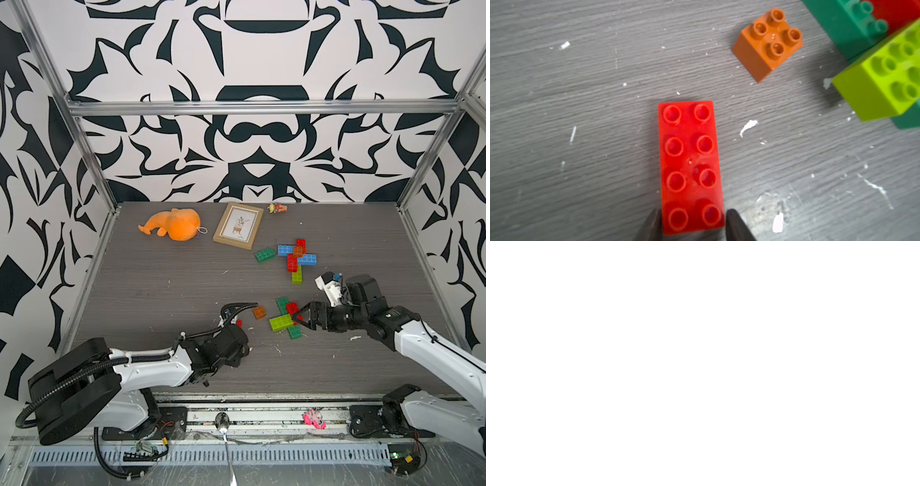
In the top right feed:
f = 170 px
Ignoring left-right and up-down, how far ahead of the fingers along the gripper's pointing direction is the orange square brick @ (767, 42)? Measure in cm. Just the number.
6

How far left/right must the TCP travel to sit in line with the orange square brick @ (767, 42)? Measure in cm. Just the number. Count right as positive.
5

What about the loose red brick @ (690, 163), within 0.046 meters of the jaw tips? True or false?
True.

